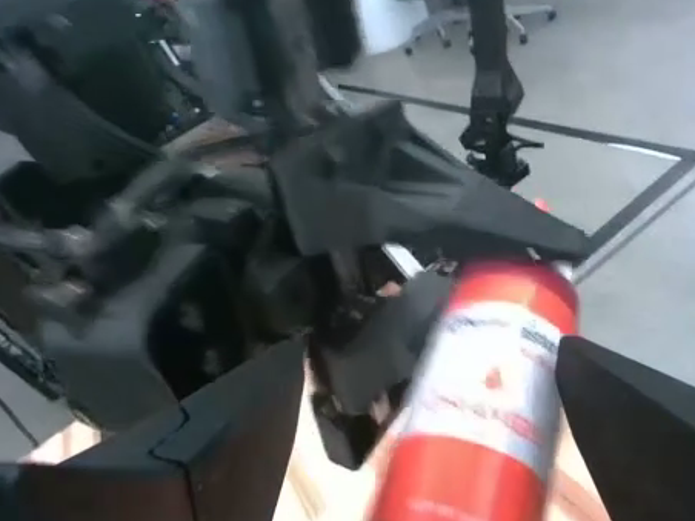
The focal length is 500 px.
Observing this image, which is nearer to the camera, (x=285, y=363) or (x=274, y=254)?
(x=285, y=363)

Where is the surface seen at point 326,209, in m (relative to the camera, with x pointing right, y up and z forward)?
(-0.006, 0.015, 0.148)

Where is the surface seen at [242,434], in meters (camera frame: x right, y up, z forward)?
(-0.015, -0.025, 0.073)

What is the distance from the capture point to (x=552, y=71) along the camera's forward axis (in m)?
3.248

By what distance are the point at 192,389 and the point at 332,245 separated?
60 mm

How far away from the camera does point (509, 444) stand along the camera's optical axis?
93mm

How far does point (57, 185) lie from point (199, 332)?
93 mm

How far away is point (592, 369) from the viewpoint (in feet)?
0.286

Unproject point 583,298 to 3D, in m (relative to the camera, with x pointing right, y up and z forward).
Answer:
(0.811, -0.132, 1.642)

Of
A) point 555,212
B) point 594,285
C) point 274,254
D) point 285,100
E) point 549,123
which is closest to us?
point 285,100

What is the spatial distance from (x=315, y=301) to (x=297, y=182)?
4.9 centimetres

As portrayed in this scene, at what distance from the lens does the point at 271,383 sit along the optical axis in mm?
85

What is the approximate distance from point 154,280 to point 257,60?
71 millimetres

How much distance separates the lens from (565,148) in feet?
8.043

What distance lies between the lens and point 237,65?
0.454 feet

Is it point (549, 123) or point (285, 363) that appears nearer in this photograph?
point (285, 363)

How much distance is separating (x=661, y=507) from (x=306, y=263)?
12.2cm

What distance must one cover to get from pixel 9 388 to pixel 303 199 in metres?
3.415

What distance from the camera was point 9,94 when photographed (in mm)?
177

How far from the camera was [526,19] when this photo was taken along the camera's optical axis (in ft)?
14.216

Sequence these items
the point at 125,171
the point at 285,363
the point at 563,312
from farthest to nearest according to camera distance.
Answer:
the point at 125,171 > the point at 563,312 > the point at 285,363

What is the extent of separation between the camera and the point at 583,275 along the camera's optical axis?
1.725m

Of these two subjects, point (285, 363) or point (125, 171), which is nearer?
point (285, 363)
